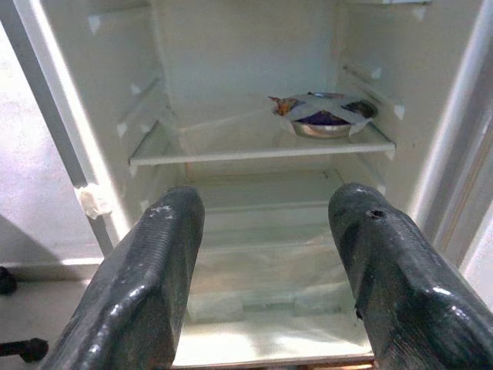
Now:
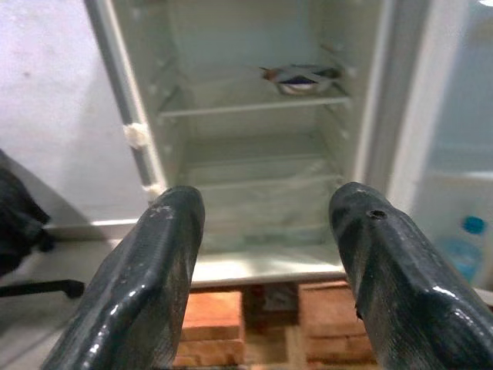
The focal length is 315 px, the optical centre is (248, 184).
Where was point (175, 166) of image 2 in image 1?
hidden
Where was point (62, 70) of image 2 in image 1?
[20, 87]
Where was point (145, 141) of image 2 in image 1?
[106, 207]
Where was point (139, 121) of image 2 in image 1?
[97, 181]
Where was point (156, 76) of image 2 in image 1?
[129, 109]
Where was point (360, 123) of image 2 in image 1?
[409, 184]
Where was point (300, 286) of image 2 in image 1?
[313, 368]
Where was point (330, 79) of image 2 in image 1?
[365, 117]
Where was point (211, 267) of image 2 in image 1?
[200, 341]
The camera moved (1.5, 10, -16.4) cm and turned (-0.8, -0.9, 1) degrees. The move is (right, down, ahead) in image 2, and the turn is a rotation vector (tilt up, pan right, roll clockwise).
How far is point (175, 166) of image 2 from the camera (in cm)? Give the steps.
In image 1: hidden, so can't triangulate
Depth ≈ 70.0 cm
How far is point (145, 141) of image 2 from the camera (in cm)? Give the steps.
In image 1: (106, 207)
Lens distortion: small
Corrected for the turn = (106, 207) rotated by (0.8, 0.9, -1) degrees = (112, 205)
Disparity in y = 205 − 141 = 64 px
Pixels from centre = 205 − 184 = 21 px
Depth = (focal length × move down − pixels from centre × move ahead) ÷ disparity = (315 × 10 − 21 × (-16.4)) ÷ 64 = (3150 − (-344.4)) ÷ 64 = 3494.4 ÷ 64 = 54.6 cm
